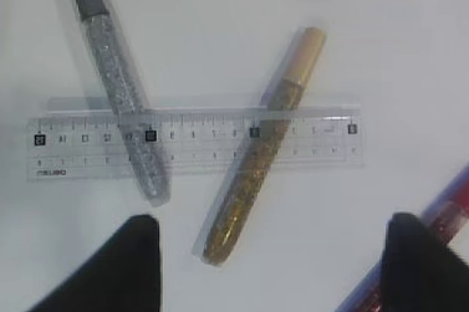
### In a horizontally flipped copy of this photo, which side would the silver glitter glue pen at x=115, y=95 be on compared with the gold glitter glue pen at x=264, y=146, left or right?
right

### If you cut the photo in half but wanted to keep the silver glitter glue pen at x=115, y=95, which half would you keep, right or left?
left

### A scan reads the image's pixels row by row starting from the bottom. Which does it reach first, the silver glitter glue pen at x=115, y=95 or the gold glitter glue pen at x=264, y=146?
the gold glitter glue pen

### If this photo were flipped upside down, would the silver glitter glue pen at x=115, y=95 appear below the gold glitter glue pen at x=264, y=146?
yes

